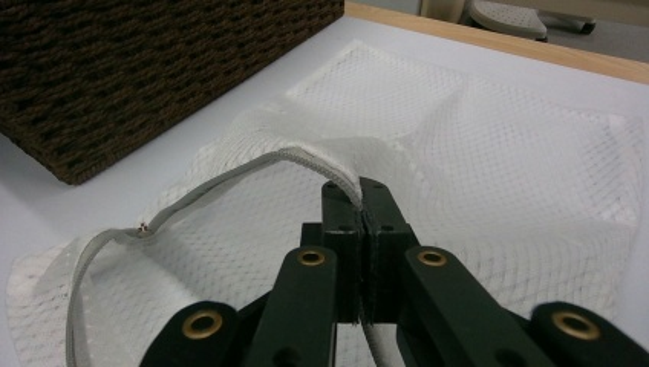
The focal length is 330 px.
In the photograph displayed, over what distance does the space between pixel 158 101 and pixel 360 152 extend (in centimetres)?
16.6

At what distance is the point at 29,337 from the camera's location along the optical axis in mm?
172

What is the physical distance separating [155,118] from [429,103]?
0.232 metres

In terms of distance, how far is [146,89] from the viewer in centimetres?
25.4

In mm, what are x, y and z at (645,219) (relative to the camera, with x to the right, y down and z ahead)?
(200, 23, 206)

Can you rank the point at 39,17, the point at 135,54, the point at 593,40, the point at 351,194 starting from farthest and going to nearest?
the point at 593,40 > the point at 135,54 > the point at 39,17 > the point at 351,194

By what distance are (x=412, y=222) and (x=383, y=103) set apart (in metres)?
0.130

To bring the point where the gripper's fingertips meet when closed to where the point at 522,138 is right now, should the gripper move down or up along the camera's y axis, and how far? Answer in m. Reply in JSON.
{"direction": "up", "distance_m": 0.042}

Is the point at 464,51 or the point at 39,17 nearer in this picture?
the point at 39,17

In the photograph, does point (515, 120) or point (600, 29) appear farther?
point (600, 29)

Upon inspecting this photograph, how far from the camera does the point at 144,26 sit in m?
0.236

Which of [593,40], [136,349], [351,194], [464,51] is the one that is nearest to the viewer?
[351,194]

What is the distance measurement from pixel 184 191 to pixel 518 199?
0.227 metres

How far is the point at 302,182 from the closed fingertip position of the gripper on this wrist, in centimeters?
12.5

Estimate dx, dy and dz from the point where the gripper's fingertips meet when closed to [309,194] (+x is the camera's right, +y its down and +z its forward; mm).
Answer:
(-18, 1, 115)

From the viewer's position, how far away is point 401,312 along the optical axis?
75 mm

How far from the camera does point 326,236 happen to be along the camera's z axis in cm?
8.0

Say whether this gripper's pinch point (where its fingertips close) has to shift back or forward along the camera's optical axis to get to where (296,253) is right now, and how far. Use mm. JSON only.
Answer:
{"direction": "back", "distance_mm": 39}

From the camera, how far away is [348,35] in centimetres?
39.9

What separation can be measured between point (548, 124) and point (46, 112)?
1.193ft

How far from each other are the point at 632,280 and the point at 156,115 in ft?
1.099

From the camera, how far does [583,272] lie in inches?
7.24

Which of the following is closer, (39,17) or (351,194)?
(351,194)

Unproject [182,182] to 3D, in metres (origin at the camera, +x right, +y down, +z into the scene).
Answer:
(-0.103, 0.000, 0.242)

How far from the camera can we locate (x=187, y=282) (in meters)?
0.186

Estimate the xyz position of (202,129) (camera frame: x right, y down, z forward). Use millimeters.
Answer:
(-104, -46, 285)

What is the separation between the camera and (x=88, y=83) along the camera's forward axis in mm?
222
